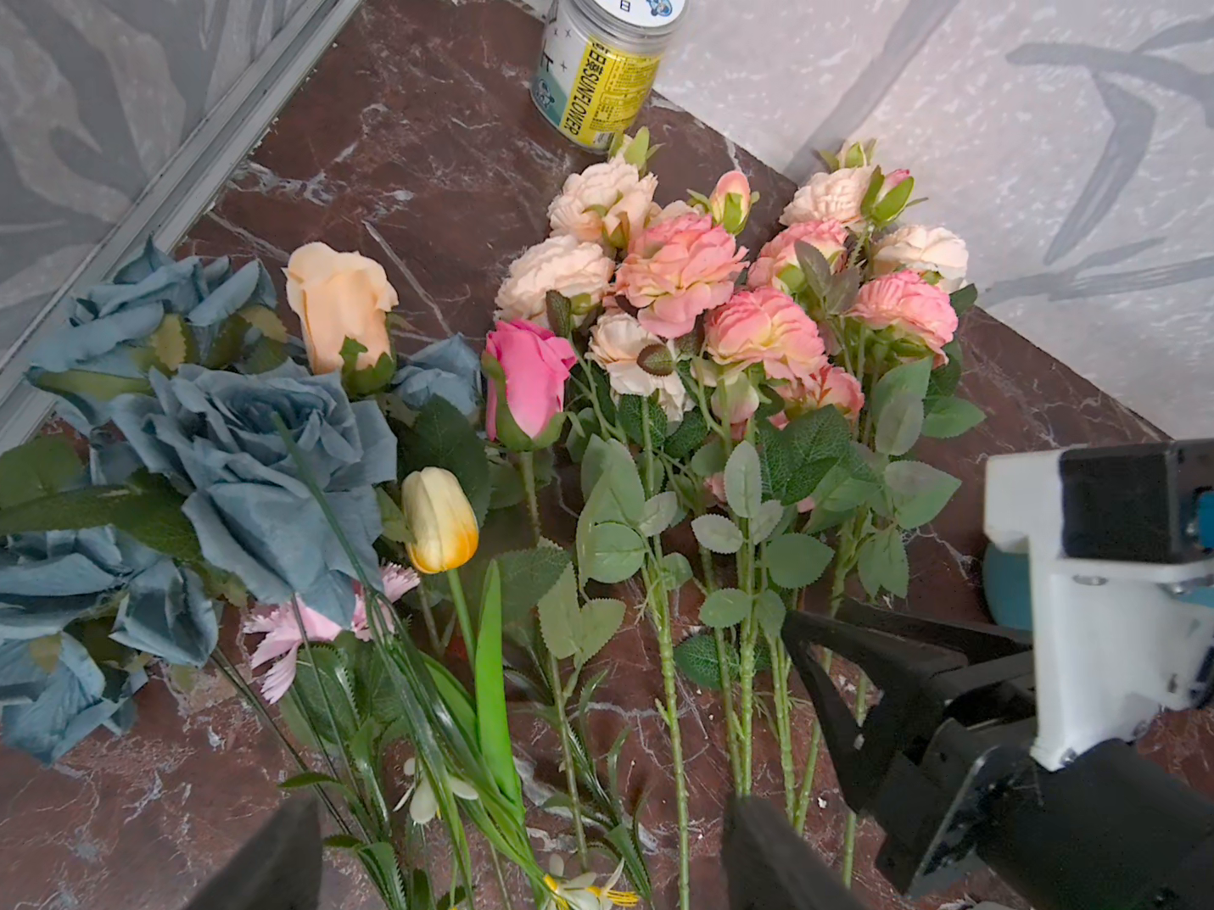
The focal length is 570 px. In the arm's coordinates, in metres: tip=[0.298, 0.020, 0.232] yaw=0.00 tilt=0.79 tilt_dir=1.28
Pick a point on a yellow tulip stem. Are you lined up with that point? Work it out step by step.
Yellow tulip stem: at (461, 609)
Spot straight below the gripper: (431, 746)
Gap right in the image ~ 0.016 m
Gap up in the image ~ 0.052 m
Image right, in the arm's axes = (cos(yaw), sin(yaw)) = (cos(0.00), sin(0.00)) = (1.000, 0.000)
Image up, in the arm's axes = (-sin(yaw), cos(yaw)) = (0.000, 1.000)
Move = gap right * image right + gap up * image up = 0.016 * (1.000, 0.000) + 0.052 * (0.000, 1.000) = (0.016, 0.052) m
New position = tip + move = (0.298, 0.020) + (0.016, 0.052) = (0.314, 0.072) m
Distance to move = sqrt(0.016**2 + 0.052**2) = 0.054 m
Lined up (within 0.02 m)? 0.054 >= 0.02, so no
